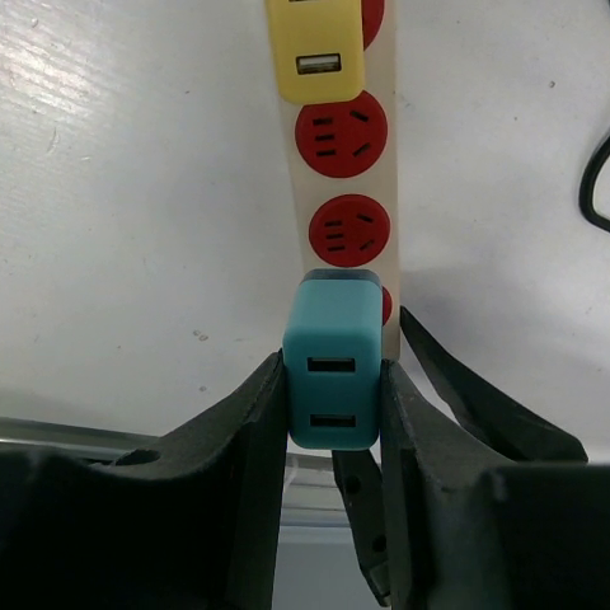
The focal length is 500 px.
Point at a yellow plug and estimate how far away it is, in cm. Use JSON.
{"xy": [315, 34], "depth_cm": 13.8}
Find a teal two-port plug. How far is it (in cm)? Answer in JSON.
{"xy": [332, 337], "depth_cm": 12.7}
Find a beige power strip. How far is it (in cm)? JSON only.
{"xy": [338, 139], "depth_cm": 15.8}
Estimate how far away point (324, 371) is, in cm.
13.2
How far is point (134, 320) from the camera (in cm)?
25.7
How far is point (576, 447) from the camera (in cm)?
19.3
